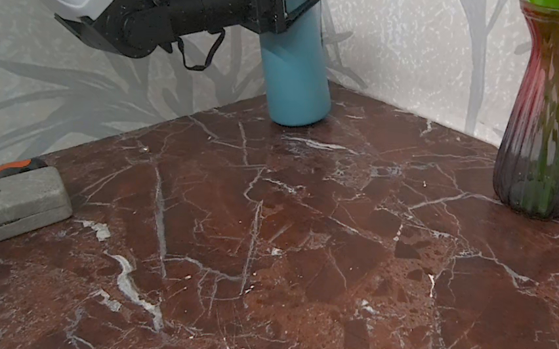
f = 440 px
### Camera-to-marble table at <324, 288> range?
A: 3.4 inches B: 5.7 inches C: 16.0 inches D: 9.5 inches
C

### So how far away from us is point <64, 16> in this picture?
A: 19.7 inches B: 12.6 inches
A

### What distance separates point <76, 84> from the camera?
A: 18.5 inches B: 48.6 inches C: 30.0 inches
C

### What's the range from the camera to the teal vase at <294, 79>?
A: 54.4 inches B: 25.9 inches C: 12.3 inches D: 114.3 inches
B

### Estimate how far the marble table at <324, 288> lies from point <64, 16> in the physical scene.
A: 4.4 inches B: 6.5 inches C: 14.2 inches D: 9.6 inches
C

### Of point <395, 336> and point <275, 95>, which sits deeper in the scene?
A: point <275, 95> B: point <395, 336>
A

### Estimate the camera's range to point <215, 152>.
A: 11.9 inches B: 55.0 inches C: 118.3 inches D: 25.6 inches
D

